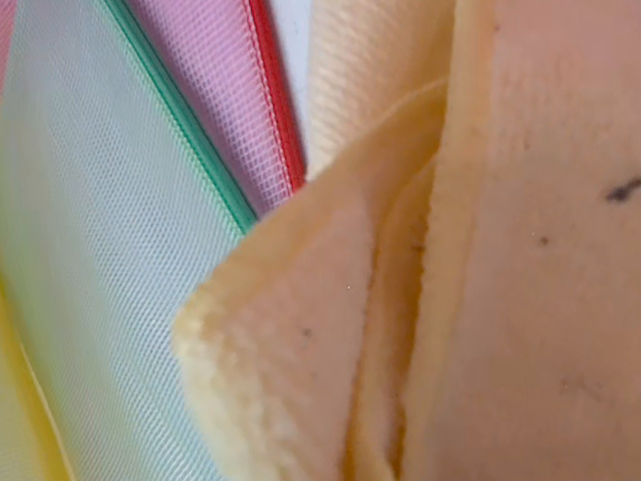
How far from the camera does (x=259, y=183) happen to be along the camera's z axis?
22.8cm

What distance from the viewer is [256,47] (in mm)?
217

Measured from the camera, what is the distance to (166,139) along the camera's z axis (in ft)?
0.877

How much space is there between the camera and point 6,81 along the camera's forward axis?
1.260 ft

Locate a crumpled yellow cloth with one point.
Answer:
(585, 349)

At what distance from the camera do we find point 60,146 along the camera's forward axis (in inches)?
13.35

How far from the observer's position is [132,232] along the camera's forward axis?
0.970 feet

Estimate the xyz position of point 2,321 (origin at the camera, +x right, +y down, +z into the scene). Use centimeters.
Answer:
(-18.3, 4.4, 40.2)

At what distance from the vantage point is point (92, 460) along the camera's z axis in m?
0.365

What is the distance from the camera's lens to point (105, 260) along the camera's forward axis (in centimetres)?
31.8

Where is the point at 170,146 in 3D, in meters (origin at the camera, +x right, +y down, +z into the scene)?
(-0.059, -0.036, 0.266)

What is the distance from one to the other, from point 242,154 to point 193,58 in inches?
1.72
